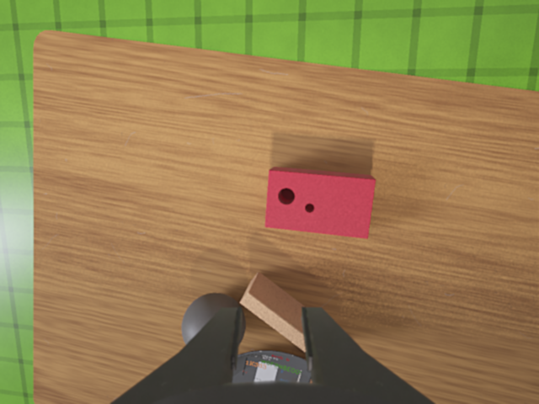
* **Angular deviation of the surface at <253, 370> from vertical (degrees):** 89
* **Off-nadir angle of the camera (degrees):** 14
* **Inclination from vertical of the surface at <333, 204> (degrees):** 90
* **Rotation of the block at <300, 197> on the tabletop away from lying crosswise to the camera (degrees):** 4
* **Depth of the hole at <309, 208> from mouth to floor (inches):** 0.4
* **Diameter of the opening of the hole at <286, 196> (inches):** 0.5
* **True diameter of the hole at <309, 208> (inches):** 0.3
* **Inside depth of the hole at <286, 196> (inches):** 0.9
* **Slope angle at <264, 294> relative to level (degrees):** 90
